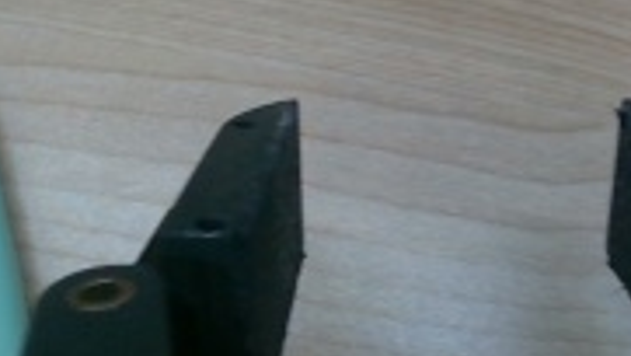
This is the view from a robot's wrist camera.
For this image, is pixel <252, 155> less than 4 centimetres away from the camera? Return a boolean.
false
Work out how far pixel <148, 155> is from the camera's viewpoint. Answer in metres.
0.142
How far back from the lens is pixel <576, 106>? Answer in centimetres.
13.6
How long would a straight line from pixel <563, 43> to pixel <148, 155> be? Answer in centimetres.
8.1
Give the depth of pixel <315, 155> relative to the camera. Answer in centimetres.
13.8
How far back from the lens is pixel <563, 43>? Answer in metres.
0.141
